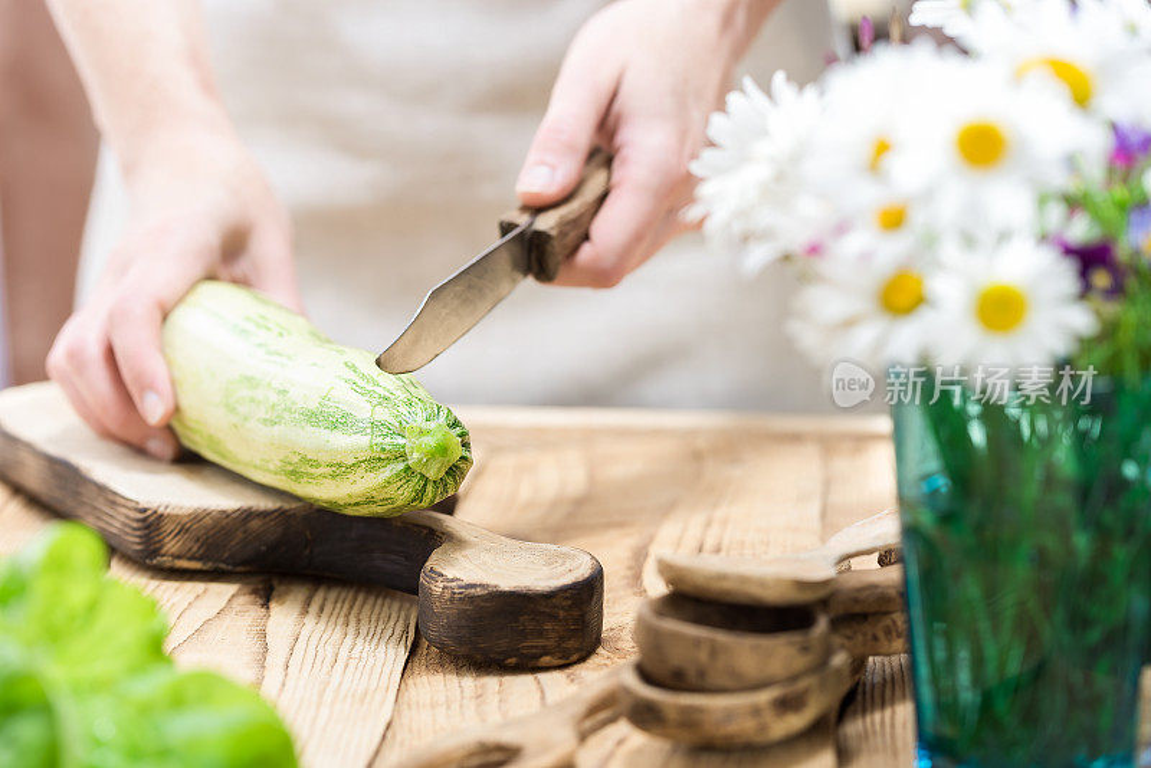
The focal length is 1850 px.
Input: what is distance of the knife located at (499, 271) to the camera
I need it in cm.
Output: roughly 84.8 centimetres
Input: The knife located at (499, 271) to the zucchini located at (304, 407), how far, in cm?
Output: roughly 10.9 centimetres
Input: Say the depth of pixel (274, 348). I need it in cm.
Output: roughly 87.7 centimetres
Input: is pixel (160, 400) closer than 70 centimetres to the camera
(yes/no)
Output: no
Input: How far apart, point to point, are pixel (249, 581) and pixel (274, 348), in cm?
Output: roughly 11.0 centimetres
Input: So how far away from us is the zucchini located at (304, 407) in this picture, in cm?
Output: roughly 82.7 centimetres
Input: How far from the camera would you say pixel (249, 581) is, in cm?
Output: roughly 85.7 centimetres
Input: Report the depth value at pixel (133, 296). I need it in cm.
Output: roughly 92.2 centimetres
